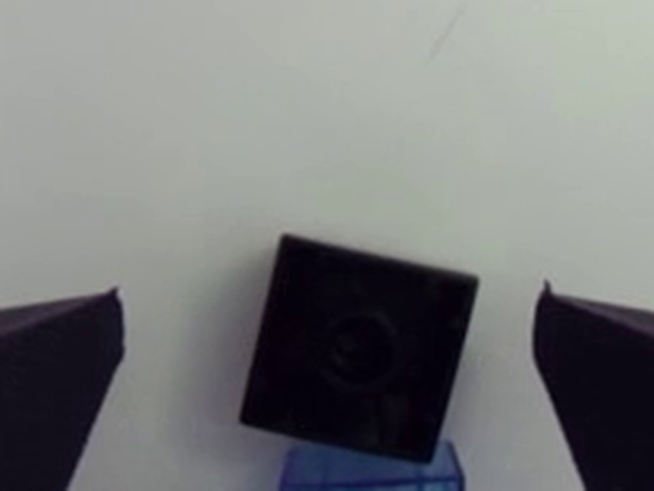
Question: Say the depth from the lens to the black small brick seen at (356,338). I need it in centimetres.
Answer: 10.9 centimetres

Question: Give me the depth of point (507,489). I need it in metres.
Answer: 0.133 metres

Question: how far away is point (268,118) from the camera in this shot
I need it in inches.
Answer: 5.2 inches

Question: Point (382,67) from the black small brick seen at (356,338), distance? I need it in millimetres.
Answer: 52 millimetres

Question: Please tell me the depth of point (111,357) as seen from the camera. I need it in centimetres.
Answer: 11.2 centimetres

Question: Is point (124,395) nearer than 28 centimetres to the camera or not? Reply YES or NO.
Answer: YES

